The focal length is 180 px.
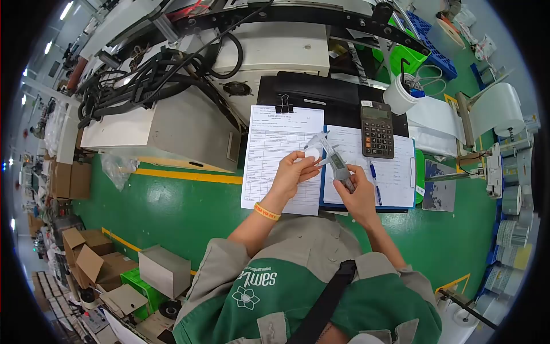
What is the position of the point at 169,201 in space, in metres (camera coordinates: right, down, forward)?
(-0.969, 0.253, 1.375)

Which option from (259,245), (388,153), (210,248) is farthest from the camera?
(388,153)

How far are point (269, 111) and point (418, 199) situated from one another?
0.966m

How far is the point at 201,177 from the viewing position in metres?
1.303

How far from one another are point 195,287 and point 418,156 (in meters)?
1.127

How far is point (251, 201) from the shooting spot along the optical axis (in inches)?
18.52

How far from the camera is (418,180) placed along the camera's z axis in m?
0.770

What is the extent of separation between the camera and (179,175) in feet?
4.383

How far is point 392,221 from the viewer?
3.825 ft

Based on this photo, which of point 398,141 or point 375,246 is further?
point 398,141

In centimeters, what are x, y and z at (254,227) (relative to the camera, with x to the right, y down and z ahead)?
(-4.4, 10.9, 34.3)

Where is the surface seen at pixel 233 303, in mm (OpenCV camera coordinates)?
(-47, 144, 152)

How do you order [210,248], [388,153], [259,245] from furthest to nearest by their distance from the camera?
[388,153]
[259,245]
[210,248]

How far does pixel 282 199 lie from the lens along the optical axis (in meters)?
0.344

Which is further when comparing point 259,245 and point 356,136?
point 356,136

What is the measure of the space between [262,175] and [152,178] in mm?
1544

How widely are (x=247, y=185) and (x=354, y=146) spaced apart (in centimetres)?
31.8

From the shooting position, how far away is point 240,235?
342mm

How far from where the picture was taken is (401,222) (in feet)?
3.788

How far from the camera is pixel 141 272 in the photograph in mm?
1026

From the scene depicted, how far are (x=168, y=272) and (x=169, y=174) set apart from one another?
844 millimetres

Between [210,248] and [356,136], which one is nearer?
[210,248]

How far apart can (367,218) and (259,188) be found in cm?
28.2
